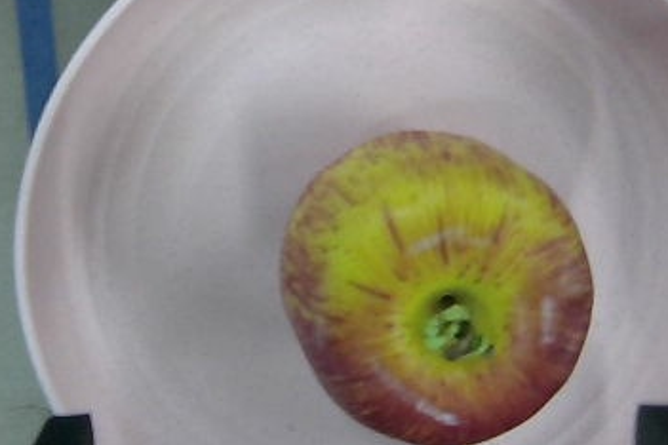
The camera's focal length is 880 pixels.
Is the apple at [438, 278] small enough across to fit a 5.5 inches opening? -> Yes
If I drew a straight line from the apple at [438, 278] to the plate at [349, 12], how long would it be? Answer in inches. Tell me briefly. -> Around 3.4 inches.
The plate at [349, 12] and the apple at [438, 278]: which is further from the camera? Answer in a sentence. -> The farther one is the plate.
